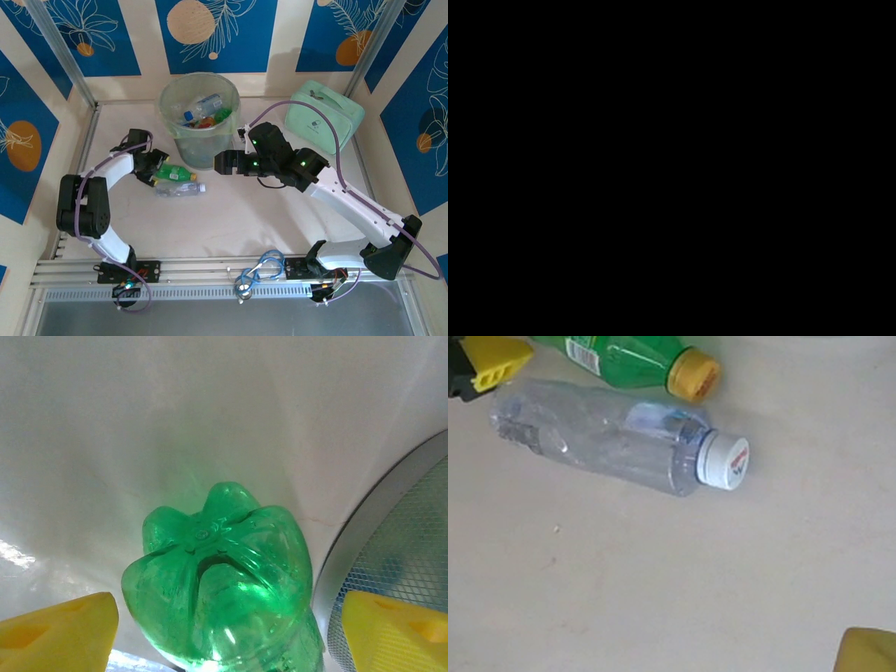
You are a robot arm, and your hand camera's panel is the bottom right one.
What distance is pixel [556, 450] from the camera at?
38.6 centimetres, roughly.

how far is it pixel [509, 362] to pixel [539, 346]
Best guess: 6.3 centimetres.

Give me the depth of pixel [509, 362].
Maybe 39.9 centimetres.

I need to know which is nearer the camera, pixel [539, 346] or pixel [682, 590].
Pixel [682, 590] is the nearer one.

